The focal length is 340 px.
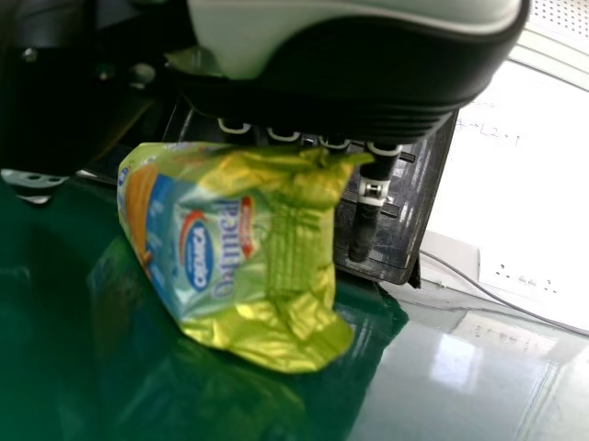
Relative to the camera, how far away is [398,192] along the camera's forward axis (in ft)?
0.820

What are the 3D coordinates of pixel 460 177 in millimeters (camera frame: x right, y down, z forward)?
(306, -82, 708)

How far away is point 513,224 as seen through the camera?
67.8 centimetres

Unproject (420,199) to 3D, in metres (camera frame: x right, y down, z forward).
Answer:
(0.075, -0.012, 0.249)

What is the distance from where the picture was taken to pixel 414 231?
0.816 feet

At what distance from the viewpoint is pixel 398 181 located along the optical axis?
0.250 meters

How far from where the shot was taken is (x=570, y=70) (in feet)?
2.281

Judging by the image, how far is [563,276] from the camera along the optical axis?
636 millimetres

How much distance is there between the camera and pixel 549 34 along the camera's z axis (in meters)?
0.674

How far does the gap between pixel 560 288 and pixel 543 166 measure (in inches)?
10.86

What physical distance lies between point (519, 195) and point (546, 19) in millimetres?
467

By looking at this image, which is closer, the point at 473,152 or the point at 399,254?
the point at 399,254

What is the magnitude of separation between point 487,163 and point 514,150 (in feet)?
0.262

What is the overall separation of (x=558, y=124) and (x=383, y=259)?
0.732 metres

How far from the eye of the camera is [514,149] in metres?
0.702

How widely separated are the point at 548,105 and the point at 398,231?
2.370ft

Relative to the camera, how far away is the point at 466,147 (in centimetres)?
71.4

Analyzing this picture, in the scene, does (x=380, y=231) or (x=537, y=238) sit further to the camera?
(x=537, y=238)

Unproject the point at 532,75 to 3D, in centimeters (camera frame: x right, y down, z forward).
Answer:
(51.7, -34.0, 70.3)

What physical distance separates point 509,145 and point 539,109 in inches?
5.21

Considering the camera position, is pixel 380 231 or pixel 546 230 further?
pixel 546 230
